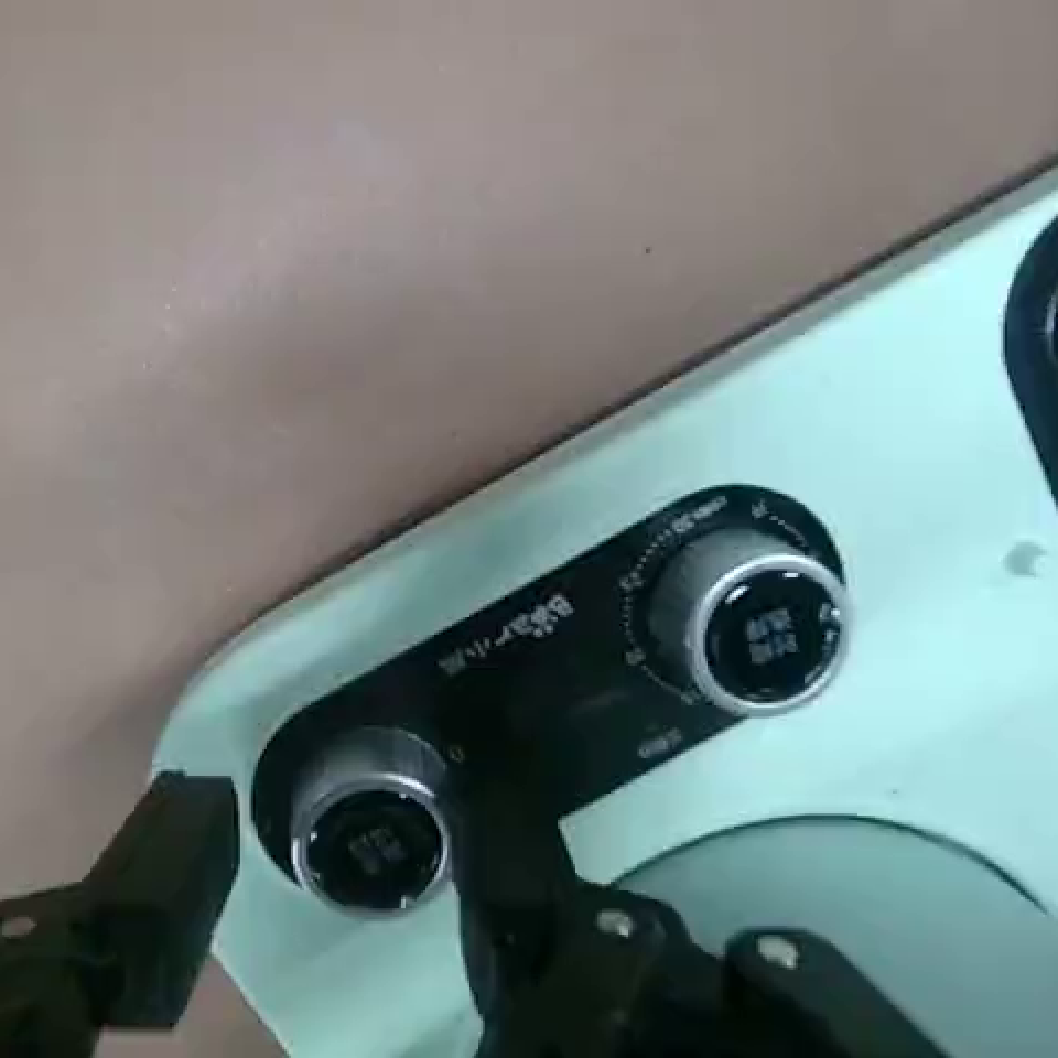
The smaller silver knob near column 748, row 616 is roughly 37 millimetres across.
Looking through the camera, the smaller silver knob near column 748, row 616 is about 157 millimetres away.
